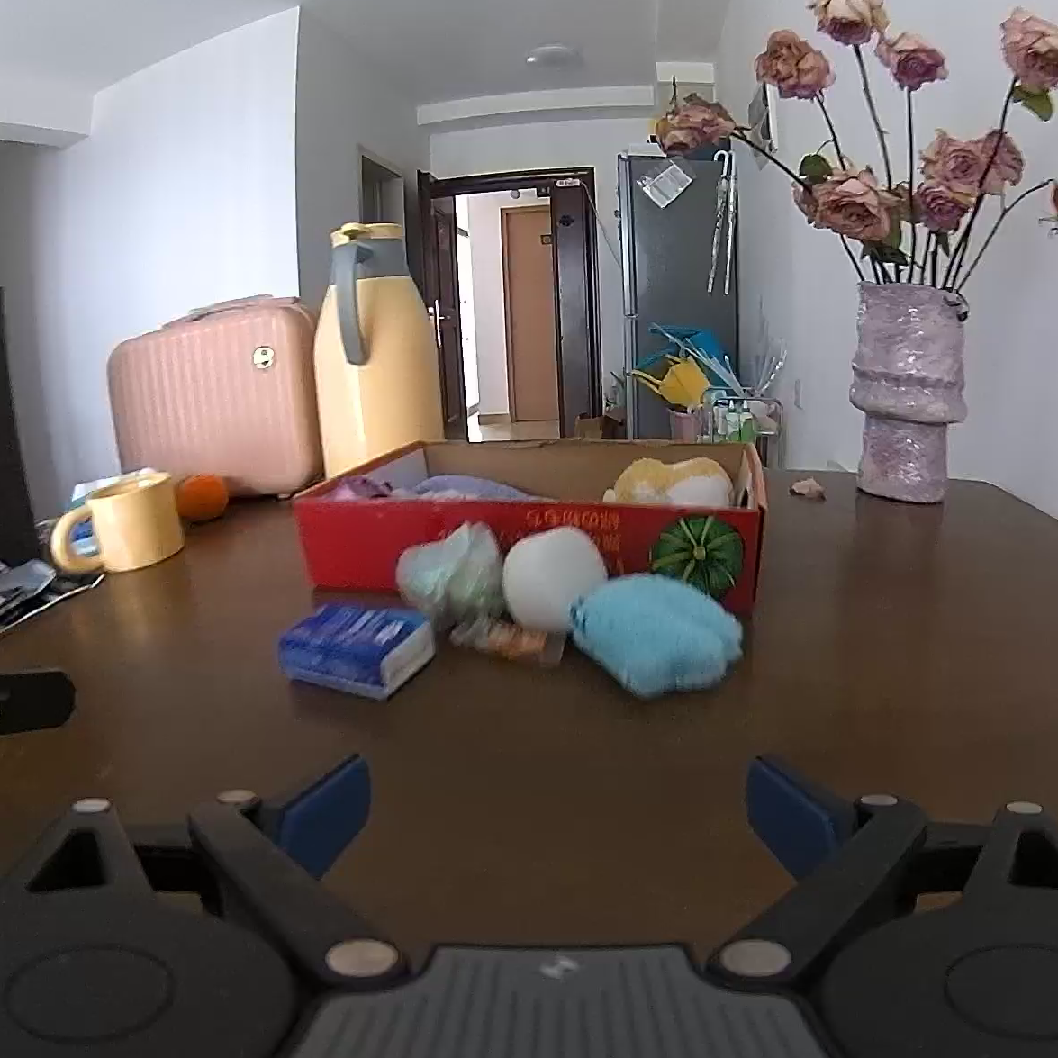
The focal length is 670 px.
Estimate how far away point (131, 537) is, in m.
0.55
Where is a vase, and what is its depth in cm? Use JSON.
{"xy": [908, 386], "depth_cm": 61.8}
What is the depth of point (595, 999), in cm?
5.5
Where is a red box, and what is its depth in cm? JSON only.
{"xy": [352, 541], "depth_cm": 46.1}
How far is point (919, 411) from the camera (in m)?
0.62
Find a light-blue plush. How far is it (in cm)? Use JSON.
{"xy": [652, 630], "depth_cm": 33.7}
